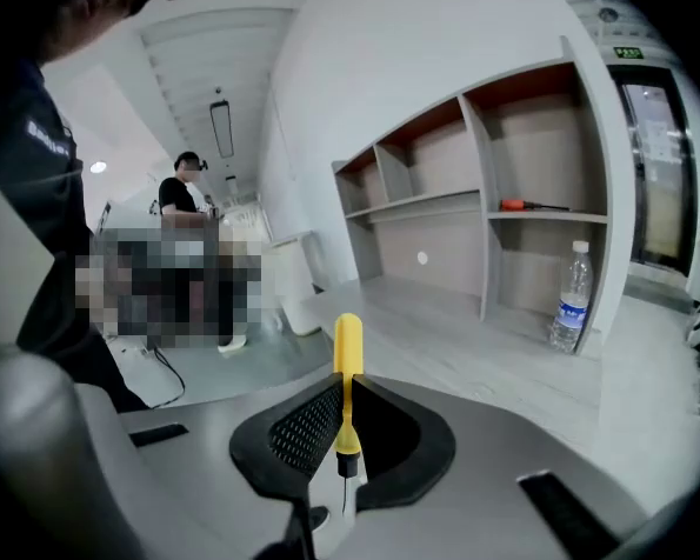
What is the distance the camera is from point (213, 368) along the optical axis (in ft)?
3.763

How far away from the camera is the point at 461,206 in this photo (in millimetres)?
454

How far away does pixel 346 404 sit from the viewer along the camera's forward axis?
9.9 centimetres

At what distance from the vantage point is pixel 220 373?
1089 millimetres

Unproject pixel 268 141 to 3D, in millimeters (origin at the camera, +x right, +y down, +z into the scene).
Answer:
(-982, -1706, 1756)

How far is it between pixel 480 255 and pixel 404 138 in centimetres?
43.6

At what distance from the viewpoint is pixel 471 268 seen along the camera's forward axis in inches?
19.85

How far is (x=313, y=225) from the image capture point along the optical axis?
1476 mm

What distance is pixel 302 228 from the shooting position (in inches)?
68.44

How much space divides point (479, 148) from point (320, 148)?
979mm

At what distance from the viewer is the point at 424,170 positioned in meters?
0.517

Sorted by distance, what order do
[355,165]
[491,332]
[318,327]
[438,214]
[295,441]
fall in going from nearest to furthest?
[295,441] < [491,332] < [438,214] < [355,165] < [318,327]

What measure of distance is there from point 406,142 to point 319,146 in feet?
2.289

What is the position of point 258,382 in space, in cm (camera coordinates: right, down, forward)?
(-59.2, 66.2, 96.6)

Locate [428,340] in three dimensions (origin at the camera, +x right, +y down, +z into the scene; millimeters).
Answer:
(192, 146, 397)

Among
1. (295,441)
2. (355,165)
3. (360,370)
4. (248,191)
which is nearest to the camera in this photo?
(295,441)

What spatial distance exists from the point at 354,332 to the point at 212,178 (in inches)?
165.15

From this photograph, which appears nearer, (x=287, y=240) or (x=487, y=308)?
(x=487, y=308)

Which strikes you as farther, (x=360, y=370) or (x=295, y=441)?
(x=360, y=370)

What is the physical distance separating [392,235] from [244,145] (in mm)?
2999

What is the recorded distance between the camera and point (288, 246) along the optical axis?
117.0 cm

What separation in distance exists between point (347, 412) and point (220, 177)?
13.843 feet

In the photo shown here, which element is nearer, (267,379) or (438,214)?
(438,214)
